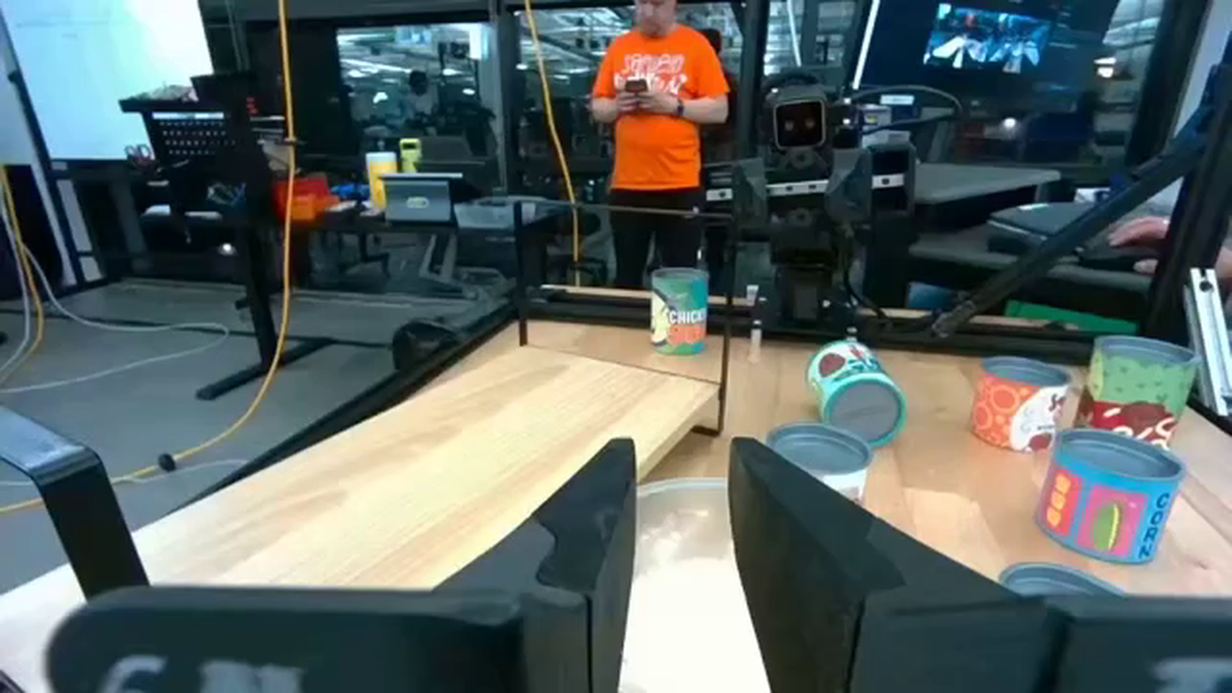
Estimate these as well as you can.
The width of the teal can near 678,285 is 5.9 centimeters.
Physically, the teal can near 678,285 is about 9.5 centimeters in length.
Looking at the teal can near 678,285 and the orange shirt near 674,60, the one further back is the orange shirt.
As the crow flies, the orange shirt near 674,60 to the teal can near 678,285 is 182.9 centimeters.
